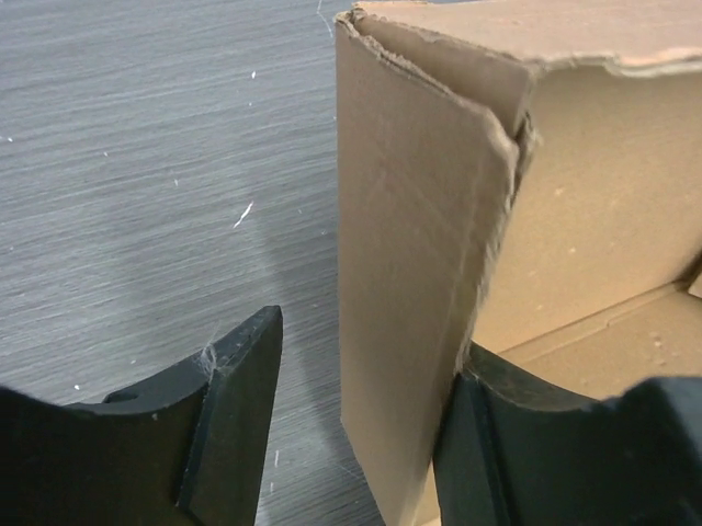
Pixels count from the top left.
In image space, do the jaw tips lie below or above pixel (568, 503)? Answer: above
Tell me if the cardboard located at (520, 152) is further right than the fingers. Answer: yes
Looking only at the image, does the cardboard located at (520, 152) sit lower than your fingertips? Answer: no
